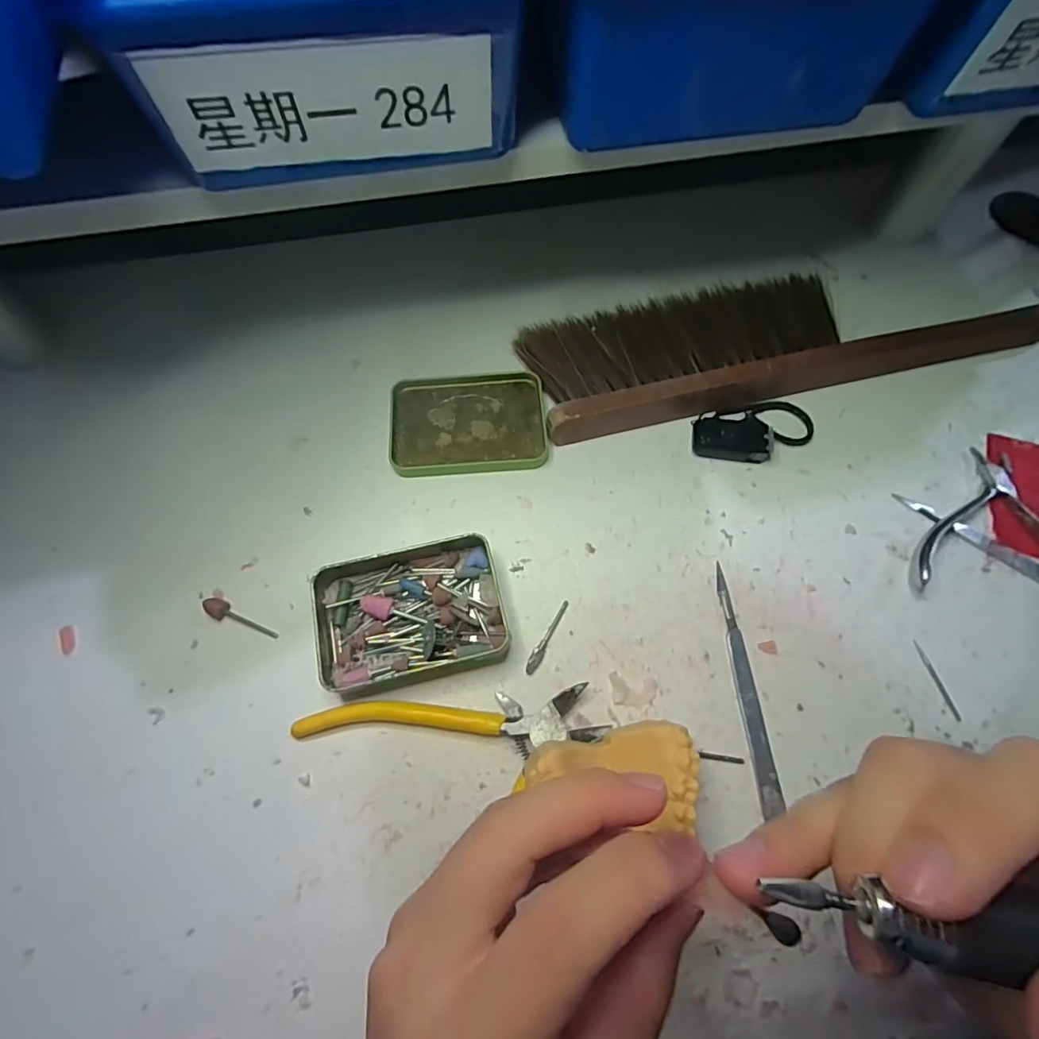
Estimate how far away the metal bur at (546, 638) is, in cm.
27.6
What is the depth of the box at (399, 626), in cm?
27.2
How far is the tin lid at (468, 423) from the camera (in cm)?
33.0
